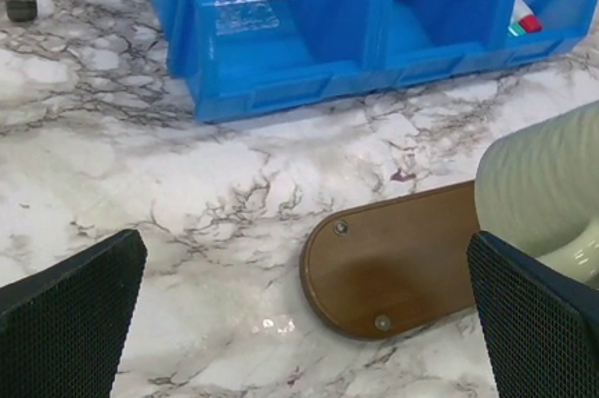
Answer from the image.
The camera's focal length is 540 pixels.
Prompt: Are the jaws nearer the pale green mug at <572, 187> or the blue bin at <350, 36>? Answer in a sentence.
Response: It's the pale green mug.

